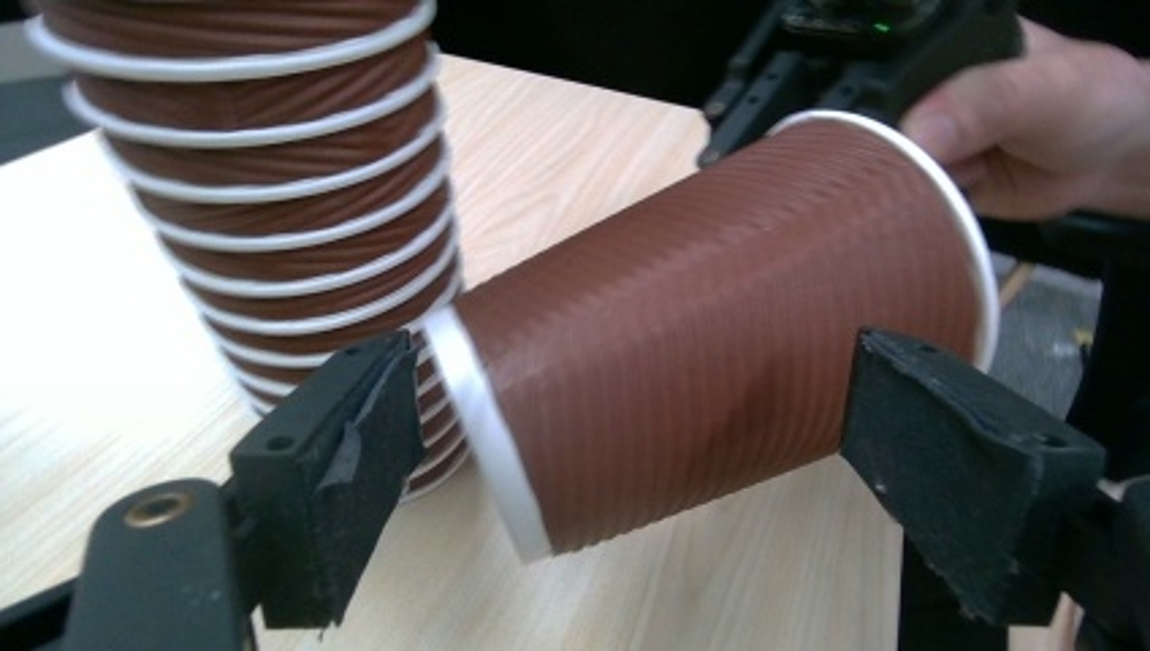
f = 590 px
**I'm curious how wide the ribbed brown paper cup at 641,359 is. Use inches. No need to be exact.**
Around 3 inches.

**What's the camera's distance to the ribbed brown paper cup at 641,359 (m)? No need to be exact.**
Around 0.13 meters.

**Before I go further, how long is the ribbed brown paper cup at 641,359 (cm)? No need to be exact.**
Around 12 centimeters.

